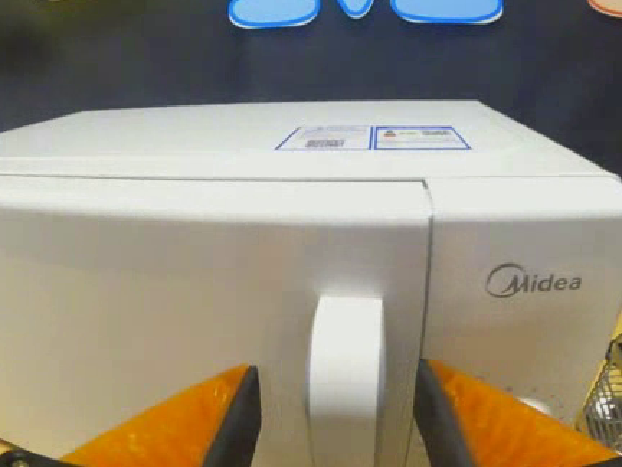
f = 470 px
The depth of the white microwave seen at column 213, row 281 is 13.7 cm.
Comparing point column 506, row 301 with point column 10, row 90, the nearer to the camera is point column 506, row 301.
From the viewpoint of this photo, point column 442, row 323 is 13.3 cm away.
The scene depth at point column 3, row 127 is 61.3 cm.
Out of point column 144, row 2 and point column 570, row 251, closest to the camera is point column 570, row 251.
Point column 98, row 36 sits 55.9 cm from the camera.
